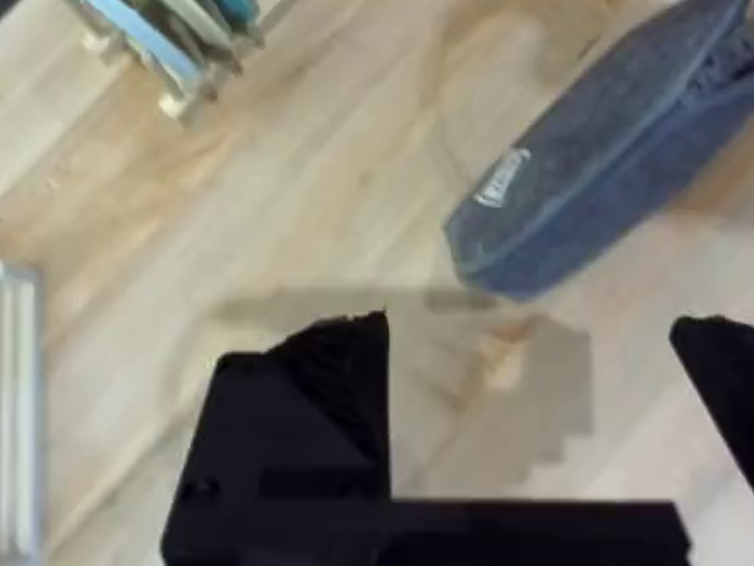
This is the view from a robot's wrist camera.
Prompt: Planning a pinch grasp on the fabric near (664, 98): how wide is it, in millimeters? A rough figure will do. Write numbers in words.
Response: eighty-eight millimetres

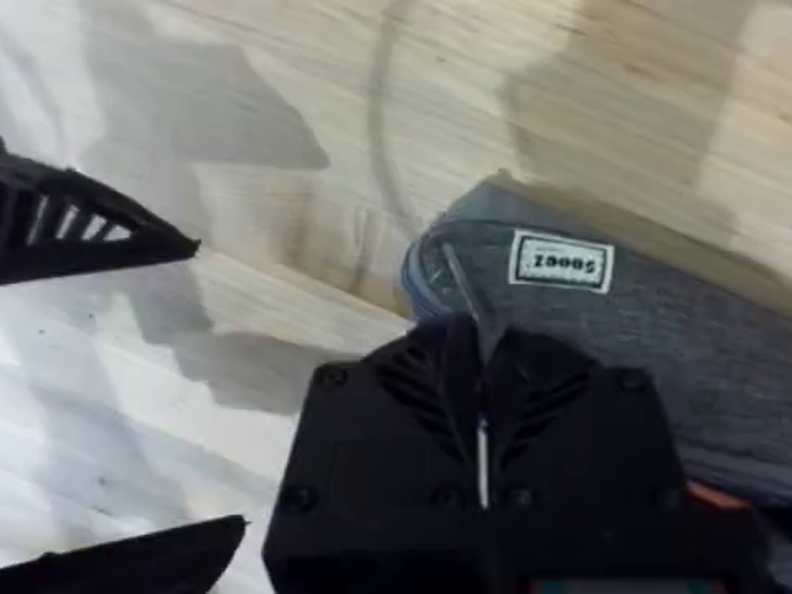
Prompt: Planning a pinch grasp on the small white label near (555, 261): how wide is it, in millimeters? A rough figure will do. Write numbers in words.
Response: nineteen millimetres

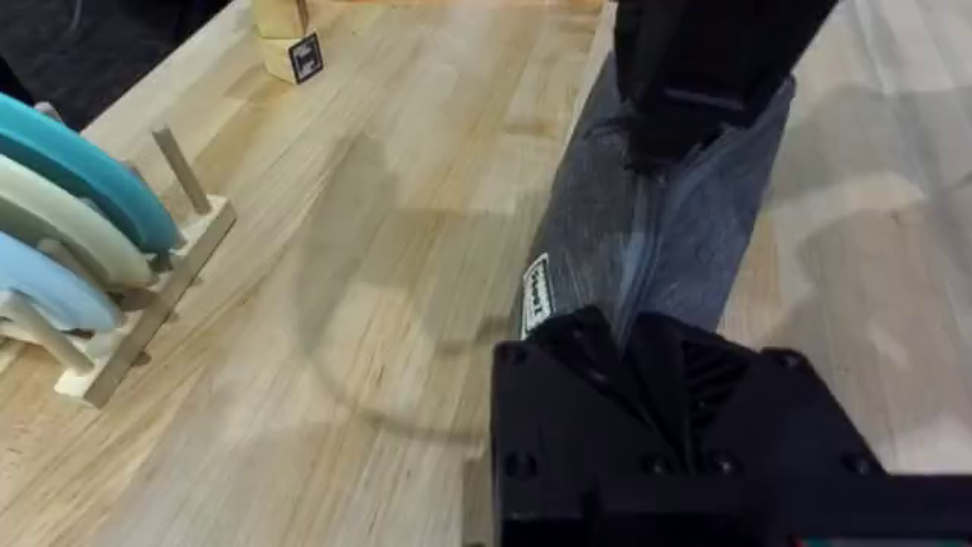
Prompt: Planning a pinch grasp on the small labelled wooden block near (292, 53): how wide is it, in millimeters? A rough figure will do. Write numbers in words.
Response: forty millimetres

